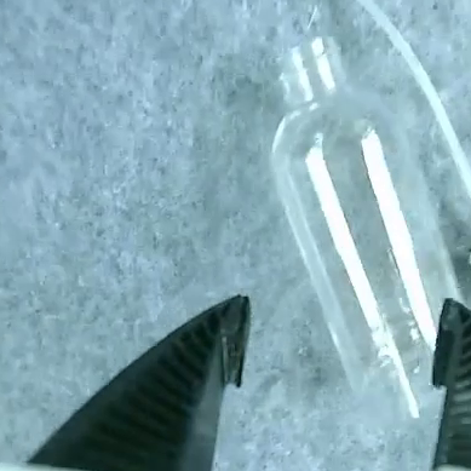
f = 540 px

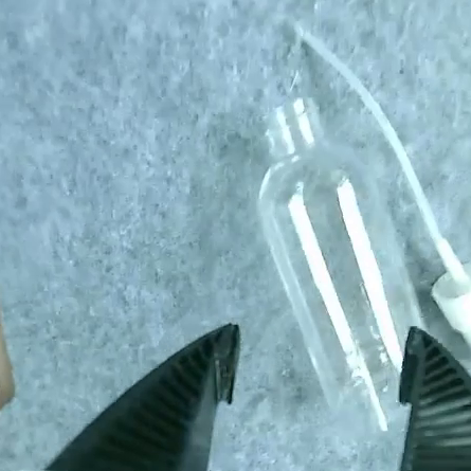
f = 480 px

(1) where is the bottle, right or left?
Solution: Right
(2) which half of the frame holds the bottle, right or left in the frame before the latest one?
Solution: Right
